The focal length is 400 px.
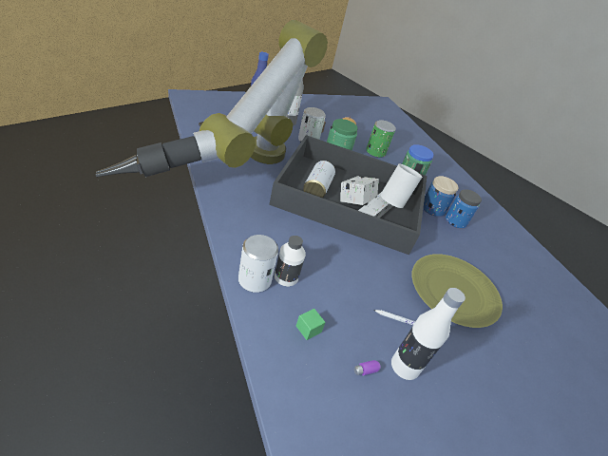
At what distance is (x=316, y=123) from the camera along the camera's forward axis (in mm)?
1330

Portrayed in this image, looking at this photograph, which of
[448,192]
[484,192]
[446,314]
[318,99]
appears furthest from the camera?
[318,99]

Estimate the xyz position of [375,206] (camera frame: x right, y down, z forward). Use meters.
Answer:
(0.201, -0.060, 1.133)

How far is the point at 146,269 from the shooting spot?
6.615 feet

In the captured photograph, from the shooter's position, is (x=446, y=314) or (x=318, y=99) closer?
(x=446, y=314)

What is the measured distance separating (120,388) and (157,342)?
0.229 metres

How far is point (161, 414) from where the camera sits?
1530mm

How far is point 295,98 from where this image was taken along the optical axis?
4.589 feet

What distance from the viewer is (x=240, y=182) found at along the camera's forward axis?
1158mm

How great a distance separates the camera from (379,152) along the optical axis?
1407 millimetres

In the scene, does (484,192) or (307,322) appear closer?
(307,322)

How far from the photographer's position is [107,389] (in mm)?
1560

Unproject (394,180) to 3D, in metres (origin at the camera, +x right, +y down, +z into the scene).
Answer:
(0.247, -0.131, 1.102)

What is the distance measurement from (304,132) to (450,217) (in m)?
0.546

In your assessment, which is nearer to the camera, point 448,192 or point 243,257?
point 243,257

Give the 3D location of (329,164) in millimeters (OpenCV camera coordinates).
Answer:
(75, -187, 1197)

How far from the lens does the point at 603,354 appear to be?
3.114 ft

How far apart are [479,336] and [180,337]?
4.261 feet

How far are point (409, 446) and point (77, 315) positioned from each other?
157.7 centimetres

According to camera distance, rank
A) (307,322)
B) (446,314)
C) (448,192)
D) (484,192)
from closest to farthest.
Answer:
(446,314) < (307,322) < (448,192) < (484,192)

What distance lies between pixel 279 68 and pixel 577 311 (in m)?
0.986

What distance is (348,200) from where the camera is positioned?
1.121m

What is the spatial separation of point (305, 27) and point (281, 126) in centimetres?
27.3
